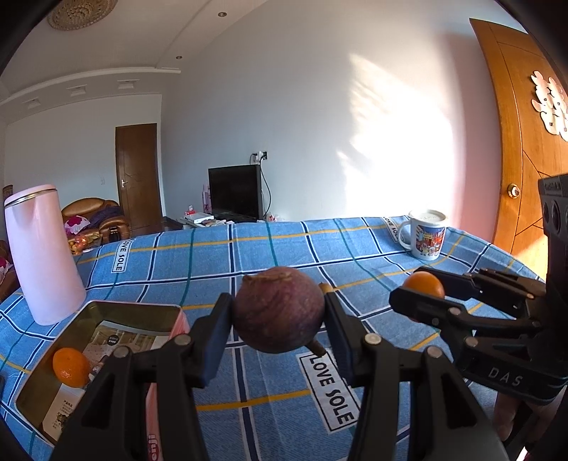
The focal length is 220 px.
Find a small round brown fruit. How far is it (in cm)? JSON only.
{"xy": [279, 304], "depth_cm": 9.2}
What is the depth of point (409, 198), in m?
1.02
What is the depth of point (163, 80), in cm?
263.3
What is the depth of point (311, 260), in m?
0.40
